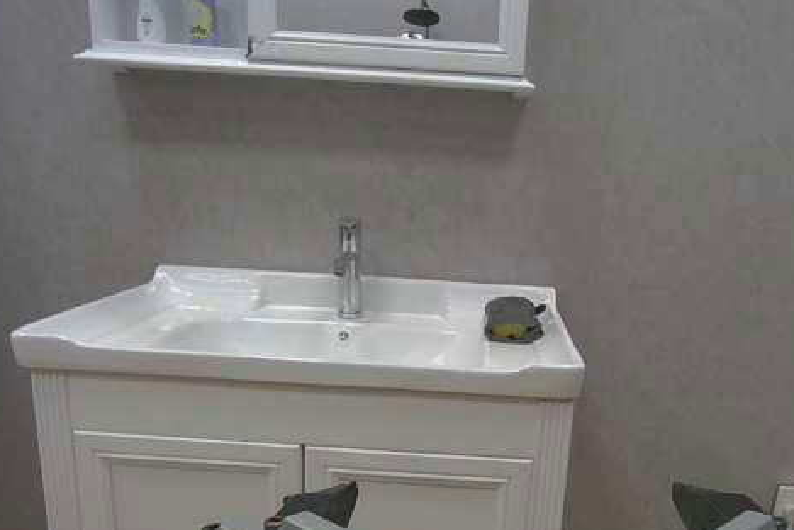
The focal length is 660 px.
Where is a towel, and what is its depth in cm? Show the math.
Position in the image: (513, 318)
Endpoints: (484, 317), (541, 322)
Size in the image = sqrt((541 - 484)^2 + (322 - 317)^2) = 57 px
Actual size: about 10.3 cm
Depth = focal length * actual size / size in the image = 660 * 10.3 / 57 = 119.3 cm
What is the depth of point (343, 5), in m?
1.17
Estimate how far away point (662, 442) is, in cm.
146.0
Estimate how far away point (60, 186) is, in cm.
131.5
